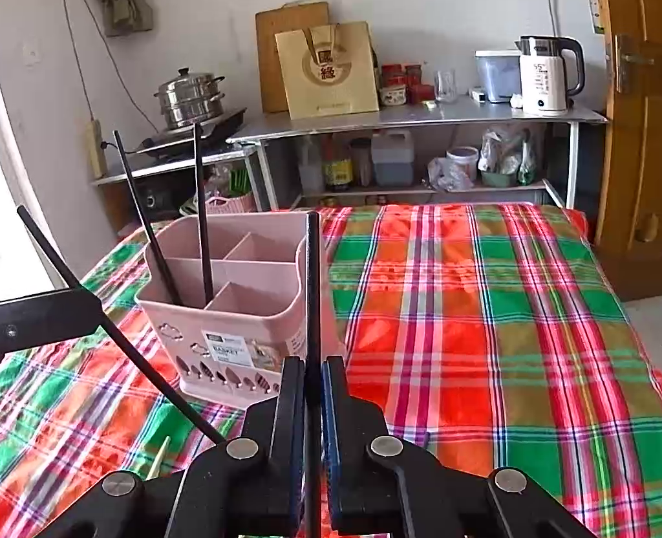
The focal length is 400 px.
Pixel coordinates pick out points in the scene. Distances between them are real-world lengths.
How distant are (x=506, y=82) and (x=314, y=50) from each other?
65.7 centimetres

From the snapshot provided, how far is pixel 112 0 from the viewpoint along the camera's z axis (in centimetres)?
125.6

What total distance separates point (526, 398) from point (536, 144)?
53.61 inches

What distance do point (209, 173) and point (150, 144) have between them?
253 mm

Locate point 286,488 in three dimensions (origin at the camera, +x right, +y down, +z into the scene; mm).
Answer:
(-8, 43, 70)

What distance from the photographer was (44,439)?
30.1 centimetres

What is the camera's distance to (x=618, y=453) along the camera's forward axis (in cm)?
21.0

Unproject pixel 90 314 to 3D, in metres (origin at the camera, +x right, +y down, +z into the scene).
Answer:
(-0.089, 0.017, 0.127)

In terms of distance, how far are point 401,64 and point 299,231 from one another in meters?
1.320

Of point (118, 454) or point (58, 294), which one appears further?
point (118, 454)

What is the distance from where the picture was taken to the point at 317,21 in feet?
4.324

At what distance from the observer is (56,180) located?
119.8 centimetres

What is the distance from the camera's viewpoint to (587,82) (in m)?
1.235

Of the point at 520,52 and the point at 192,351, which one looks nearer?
the point at 192,351

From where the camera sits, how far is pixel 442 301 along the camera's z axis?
0.408 metres

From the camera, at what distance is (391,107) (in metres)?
1.318

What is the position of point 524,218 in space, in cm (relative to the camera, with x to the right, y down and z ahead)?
(28.0, -7.3, 52.4)

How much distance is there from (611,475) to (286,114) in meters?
1.498

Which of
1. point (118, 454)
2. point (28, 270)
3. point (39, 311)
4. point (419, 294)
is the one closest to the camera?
point (39, 311)

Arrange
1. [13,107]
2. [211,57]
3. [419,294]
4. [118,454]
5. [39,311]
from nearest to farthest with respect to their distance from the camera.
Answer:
[39,311] → [118,454] → [419,294] → [13,107] → [211,57]

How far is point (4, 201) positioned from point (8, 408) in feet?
3.952

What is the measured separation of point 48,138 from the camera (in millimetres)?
1133

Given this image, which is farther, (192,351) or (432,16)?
(432,16)
